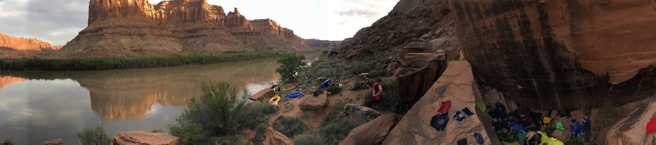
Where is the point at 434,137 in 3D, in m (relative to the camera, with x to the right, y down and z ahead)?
(1.56, 0.96, 4.27)

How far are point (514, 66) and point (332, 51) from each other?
86.1ft

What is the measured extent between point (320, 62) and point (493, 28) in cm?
2419

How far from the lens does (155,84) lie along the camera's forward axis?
73.5 feet

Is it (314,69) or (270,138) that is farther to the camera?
(314,69)

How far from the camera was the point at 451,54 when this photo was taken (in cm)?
961

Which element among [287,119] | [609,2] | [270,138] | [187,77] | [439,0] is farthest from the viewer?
[187,77]

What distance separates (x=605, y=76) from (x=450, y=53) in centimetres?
545

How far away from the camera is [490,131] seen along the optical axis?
15.3 feet

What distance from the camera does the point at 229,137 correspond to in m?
8.31

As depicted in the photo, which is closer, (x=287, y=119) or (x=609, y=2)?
(x=609, y=2)

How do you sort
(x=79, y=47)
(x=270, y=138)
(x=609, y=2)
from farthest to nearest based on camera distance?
(x=79, y=47), (x=270, y=138), (x=609, y=2)

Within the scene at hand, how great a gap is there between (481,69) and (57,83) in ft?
96.1

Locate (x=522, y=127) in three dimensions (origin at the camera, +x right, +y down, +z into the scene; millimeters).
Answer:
(3311, 937, 4867)

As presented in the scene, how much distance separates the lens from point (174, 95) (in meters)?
17.6

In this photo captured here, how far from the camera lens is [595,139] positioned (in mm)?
4517

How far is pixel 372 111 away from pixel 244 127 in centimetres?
399

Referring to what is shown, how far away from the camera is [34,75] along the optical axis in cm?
2921

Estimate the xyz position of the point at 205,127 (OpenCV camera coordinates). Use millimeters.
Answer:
(-3493, 1579, 8867)

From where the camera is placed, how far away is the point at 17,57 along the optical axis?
5101 centimetres

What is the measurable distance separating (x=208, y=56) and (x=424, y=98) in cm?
4613

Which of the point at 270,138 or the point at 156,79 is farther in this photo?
the point at 156,79

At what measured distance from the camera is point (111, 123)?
38.3 ft
